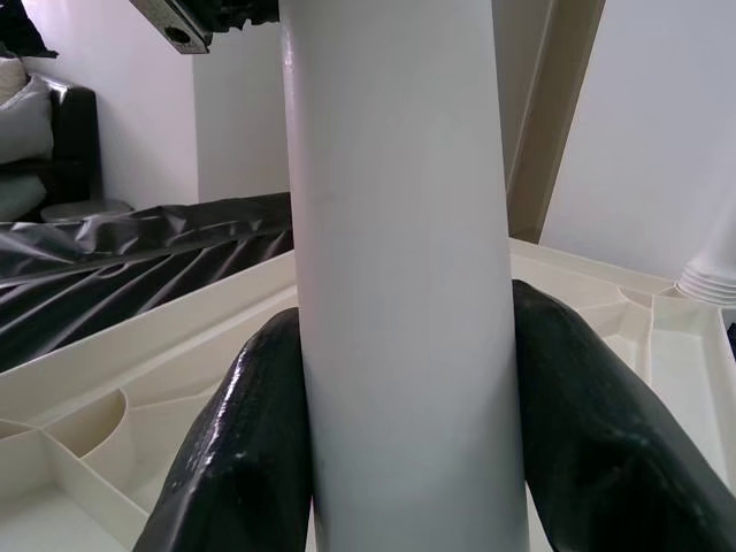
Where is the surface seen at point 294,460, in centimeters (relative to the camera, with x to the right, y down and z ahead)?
(-1.0, 2.7, 6.6)

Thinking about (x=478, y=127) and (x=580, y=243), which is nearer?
(x=478, y=127)

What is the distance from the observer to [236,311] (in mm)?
329

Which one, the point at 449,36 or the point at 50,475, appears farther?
the point at 50,475

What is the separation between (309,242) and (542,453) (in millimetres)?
46

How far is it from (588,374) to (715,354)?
1.134 ft

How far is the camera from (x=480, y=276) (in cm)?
7.0

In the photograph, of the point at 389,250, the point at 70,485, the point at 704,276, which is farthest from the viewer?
the point at 704,276

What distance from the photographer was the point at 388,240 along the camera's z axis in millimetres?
68

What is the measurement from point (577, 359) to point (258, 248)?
490mm

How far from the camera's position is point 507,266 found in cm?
7.7

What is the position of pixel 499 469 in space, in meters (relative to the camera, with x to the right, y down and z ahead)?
(0.020, 0.030, 0.069)

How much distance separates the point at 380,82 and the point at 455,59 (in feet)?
0.041

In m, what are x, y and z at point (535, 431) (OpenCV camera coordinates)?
(0.025, 0.023, 0.068)

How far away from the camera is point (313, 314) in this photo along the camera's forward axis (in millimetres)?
73

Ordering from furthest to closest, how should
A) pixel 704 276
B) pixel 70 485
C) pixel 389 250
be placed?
pixel 704 276 > pixel 70 485 > pixel 389 250

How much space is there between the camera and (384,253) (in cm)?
6.8

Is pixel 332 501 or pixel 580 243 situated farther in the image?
pixel 580 243

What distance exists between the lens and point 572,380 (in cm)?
6.2

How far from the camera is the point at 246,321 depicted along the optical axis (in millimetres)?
322

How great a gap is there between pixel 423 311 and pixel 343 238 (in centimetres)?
1.6

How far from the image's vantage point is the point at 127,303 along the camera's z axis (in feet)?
1.241
